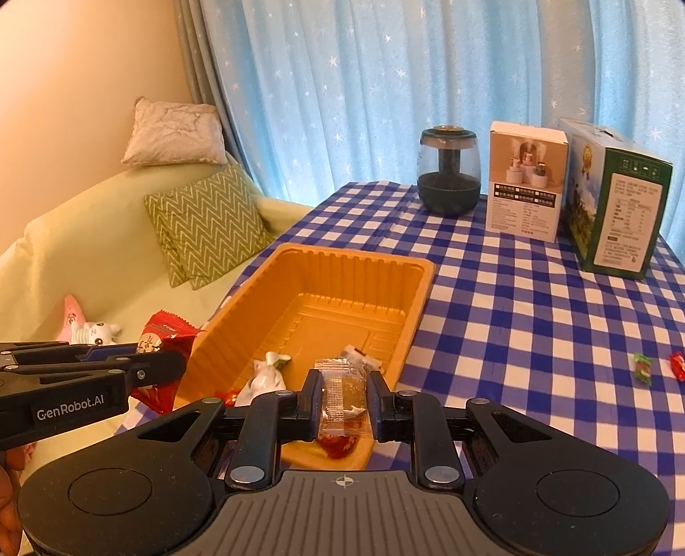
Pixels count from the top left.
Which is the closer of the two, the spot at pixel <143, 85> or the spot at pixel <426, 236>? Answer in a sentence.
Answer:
When the spot at pixel <143, 85> and the spot at pixel <426, 236> are compared by distance to the camera, the closer is the spot at pixel <426, 236>.
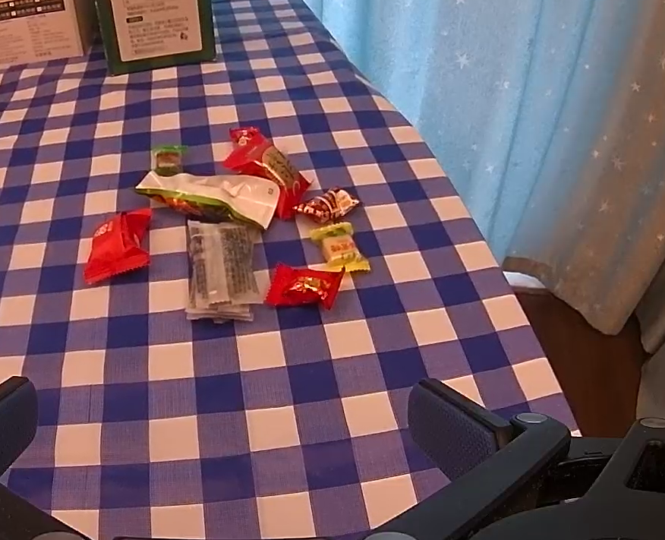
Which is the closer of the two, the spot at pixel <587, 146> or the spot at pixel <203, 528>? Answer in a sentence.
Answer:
When the spot at pixel <587, 146> and the spot at pixel <203, 528> are compared by distance to the camera, the closer is the spot at pixel <203, 528>.
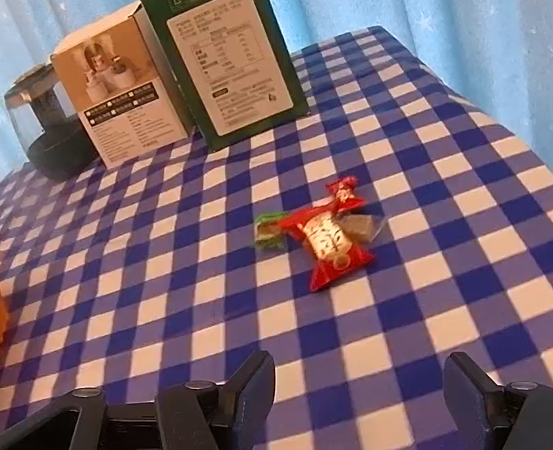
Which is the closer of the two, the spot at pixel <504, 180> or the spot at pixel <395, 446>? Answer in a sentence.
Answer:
When the spot at pixel <504, 180> and the spot at pixel <395, 446> are compared by distance to the camera, the closer is the spot at pixel <395, 446>.
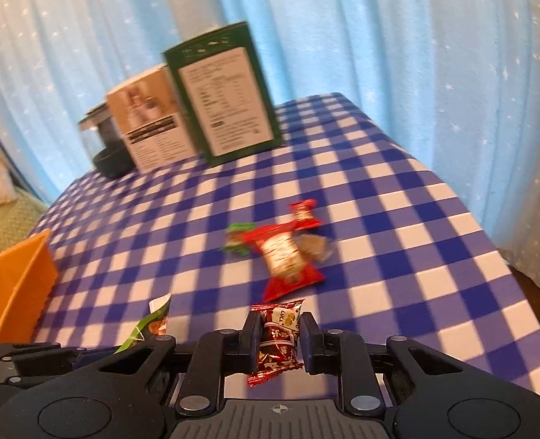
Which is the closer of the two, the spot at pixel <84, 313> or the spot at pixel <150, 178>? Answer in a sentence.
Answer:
When the spot at pixel <84, 313> and the spot at pixel <150, 178> are compared by distance to the camera, the closer is the spot at pixel <84, 313>.
